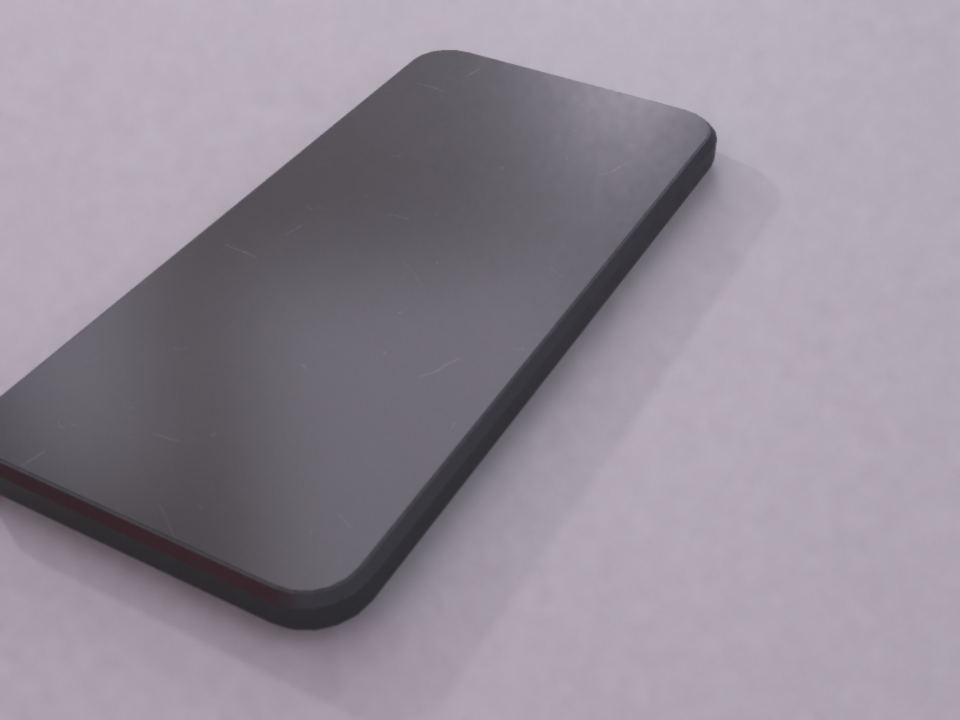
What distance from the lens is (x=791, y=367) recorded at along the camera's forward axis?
0.247 metres

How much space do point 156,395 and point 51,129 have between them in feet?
0.361

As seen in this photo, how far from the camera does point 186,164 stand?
0.299m

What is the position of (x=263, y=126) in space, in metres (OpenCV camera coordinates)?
(-0.050, -0.054, 0.311)

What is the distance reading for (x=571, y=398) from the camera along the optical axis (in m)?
0.240

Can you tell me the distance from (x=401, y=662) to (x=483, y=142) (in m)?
0.131

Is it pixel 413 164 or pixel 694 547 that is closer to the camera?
pixel 694 547

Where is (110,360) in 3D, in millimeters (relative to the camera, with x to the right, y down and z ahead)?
(-65, 0, 236)

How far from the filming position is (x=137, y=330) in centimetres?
24.2

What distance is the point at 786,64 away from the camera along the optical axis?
1.096 feet

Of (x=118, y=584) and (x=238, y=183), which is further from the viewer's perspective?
(x=238, y=183)

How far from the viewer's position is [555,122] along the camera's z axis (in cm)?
29.7

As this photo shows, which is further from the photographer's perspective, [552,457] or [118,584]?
[552,457]

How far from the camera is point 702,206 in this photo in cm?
28.7

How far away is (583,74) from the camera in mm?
330

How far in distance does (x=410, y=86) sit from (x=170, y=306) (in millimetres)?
91

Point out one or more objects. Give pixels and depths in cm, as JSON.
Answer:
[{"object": "phone", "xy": [350, 335], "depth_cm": 24.1}]

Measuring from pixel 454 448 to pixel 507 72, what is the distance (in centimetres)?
12.6
